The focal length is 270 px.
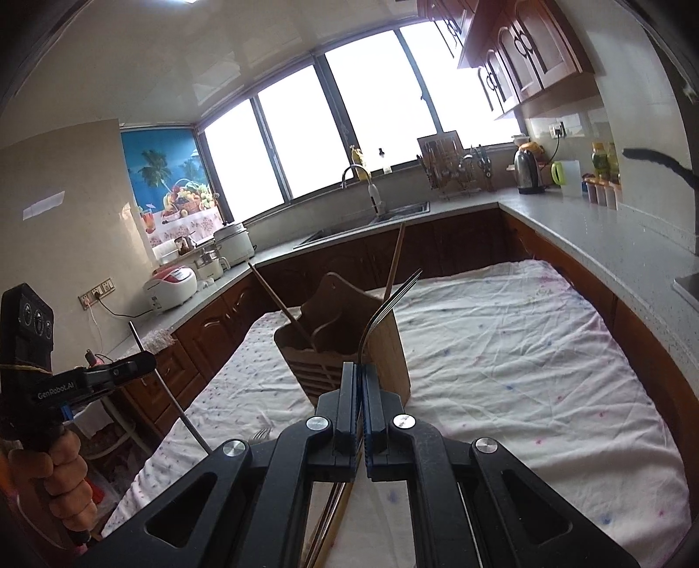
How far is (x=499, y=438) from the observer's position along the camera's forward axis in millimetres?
227

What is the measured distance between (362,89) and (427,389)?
2.25m

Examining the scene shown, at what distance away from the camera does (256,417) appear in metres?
0.39

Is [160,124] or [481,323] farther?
[160,124]

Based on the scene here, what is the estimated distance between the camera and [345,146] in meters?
1.92

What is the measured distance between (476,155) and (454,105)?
23.91 inches

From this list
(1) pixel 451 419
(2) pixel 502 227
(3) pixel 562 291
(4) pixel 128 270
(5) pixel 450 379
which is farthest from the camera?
(4) pixel 128 270

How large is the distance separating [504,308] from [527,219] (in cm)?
48.0

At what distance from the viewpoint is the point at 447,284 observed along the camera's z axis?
1.852 feet

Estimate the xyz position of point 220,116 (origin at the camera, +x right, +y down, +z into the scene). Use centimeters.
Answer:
(-137.7, -187.4, 202.3)

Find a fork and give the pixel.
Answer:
(385, 310)

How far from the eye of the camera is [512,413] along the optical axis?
0.808ft

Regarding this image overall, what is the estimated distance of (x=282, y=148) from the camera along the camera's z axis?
2069 millimetres

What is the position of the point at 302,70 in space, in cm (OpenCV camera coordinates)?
(-45.2, -198.7, 167.4)

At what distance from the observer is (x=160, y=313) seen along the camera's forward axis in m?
1.28

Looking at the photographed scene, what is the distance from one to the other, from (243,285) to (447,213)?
1221 mm

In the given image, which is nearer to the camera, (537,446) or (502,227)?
(537,446)

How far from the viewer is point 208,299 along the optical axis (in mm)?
1213
